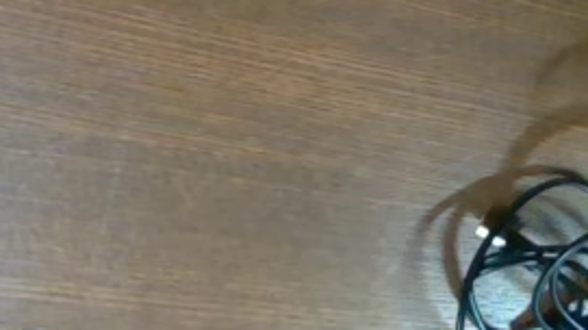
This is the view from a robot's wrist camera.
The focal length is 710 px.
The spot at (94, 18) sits 26.5cm from the camera.
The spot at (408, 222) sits 29.3cm from the camera.
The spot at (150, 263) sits 29.4cm from the camera.
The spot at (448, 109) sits 27.9cm from the camera.
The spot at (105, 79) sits 27.1cm from the camera.
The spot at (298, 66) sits 27.2cm from the camera.
